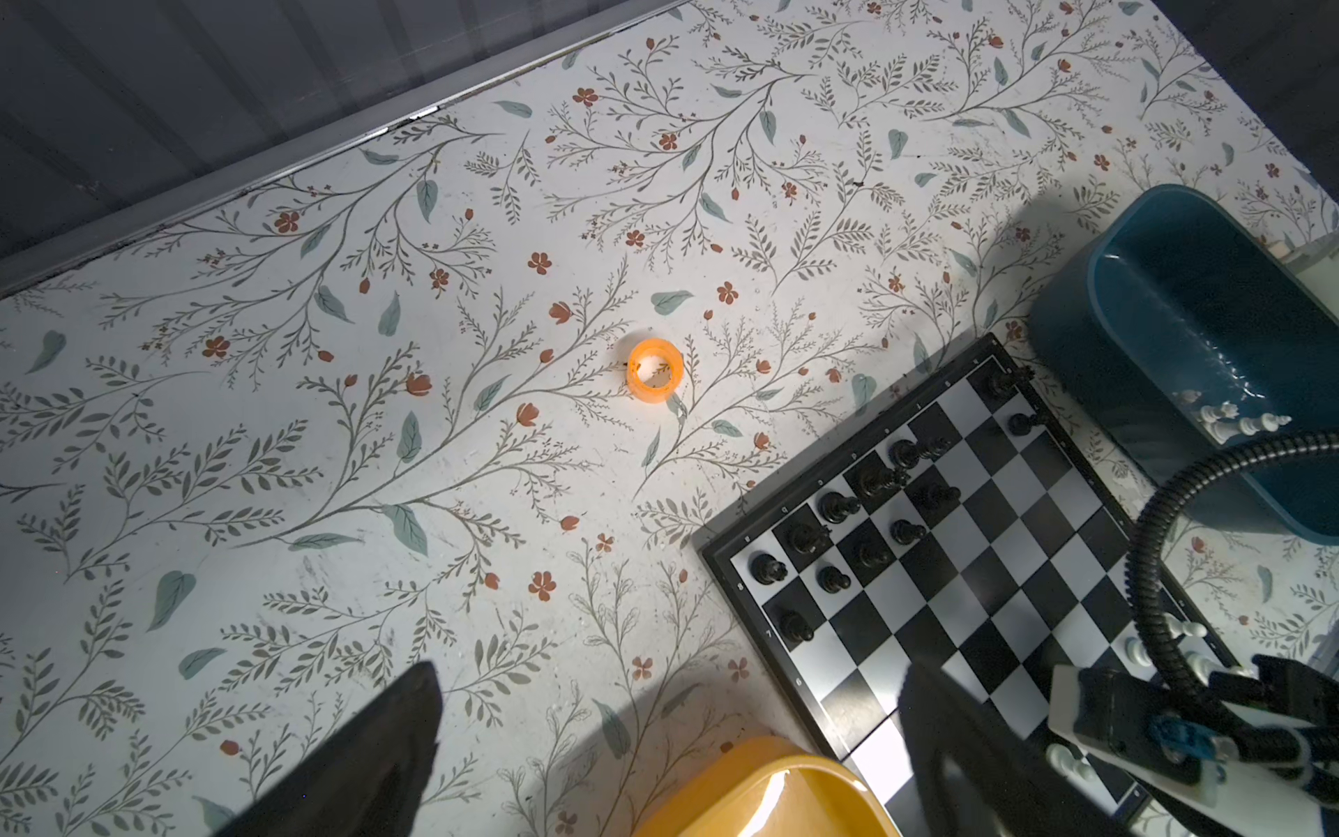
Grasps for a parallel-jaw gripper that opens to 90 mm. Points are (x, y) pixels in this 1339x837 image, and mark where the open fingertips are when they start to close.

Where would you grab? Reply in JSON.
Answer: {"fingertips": [[732, 543], [799, 599]]}

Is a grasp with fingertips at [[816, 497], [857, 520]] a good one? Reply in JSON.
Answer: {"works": true}

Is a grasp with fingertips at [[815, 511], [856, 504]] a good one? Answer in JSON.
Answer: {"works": true}

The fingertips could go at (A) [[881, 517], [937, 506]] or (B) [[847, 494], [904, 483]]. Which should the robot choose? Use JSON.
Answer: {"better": "B", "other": "slips"}

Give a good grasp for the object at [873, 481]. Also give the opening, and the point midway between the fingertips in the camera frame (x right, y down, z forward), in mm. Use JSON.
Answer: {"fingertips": [[868, 451], [882, 513]], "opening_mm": 39, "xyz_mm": [136, 40, 314]}

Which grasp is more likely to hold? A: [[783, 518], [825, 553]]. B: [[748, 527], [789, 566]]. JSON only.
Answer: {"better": "A", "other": "slips"}

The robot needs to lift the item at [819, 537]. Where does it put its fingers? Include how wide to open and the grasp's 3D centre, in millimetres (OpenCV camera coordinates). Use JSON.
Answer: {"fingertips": [[783, 524], [822, 553]], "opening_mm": 30, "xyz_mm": [85, 72, 303]}

